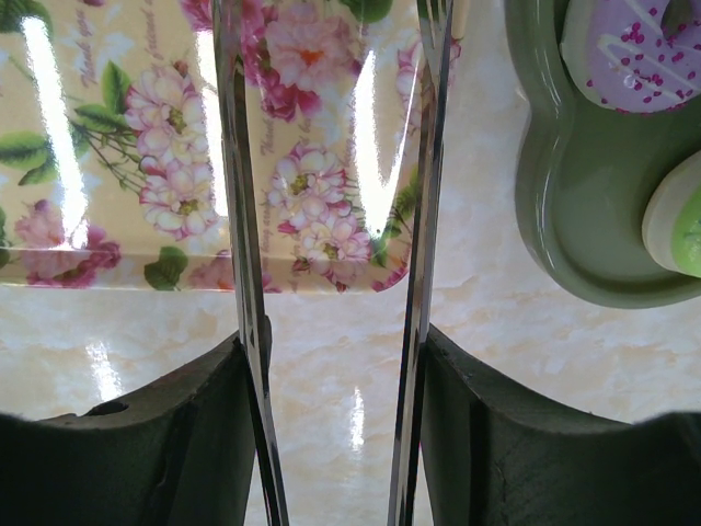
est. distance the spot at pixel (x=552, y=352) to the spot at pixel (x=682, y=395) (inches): 5.1
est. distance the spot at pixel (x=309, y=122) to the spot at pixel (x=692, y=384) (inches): 13.0
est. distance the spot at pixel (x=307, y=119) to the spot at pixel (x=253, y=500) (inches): 11.3
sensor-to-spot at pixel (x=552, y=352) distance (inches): 10.8
